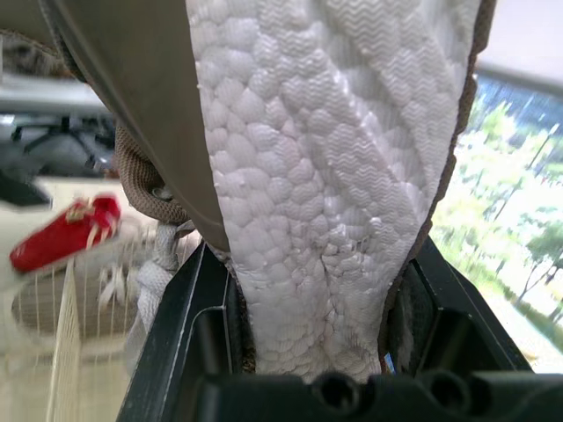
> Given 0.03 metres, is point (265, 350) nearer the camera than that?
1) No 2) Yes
1)
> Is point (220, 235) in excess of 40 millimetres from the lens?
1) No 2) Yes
2)
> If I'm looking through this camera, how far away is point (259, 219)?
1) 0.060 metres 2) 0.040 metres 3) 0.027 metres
1)
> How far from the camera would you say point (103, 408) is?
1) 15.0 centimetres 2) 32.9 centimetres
2)
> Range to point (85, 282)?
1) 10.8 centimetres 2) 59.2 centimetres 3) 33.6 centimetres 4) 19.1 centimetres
3)
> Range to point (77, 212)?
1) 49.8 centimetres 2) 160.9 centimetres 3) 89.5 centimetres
1)
